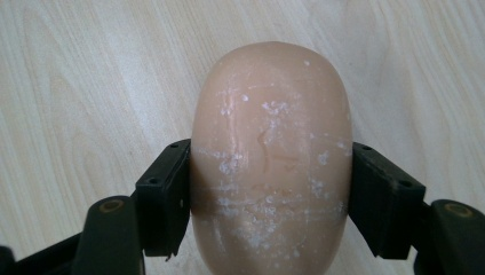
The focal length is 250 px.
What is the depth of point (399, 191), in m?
0.065
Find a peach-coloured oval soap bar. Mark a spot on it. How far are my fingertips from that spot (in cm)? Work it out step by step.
Where the fingertips would meet: at (261, 151), depth ≈ 11.2 cm
Peach-coloured oval soap bar: at (271, 151), depth ≈ 7.1 cm
Ahead = object depth - fingertip depth = 7.1 - 11.2 = -4.1 cm
Right of the fingertips ≈ 0.0 cm
Down from the fingertips ≈ -0.2 cm
Total distance = √(ahead² + right² + down²) = √((-4.1)² + 0.0² + (-0.2)²) = 4.1 cm
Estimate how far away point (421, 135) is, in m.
0.139
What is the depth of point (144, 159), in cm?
14.4
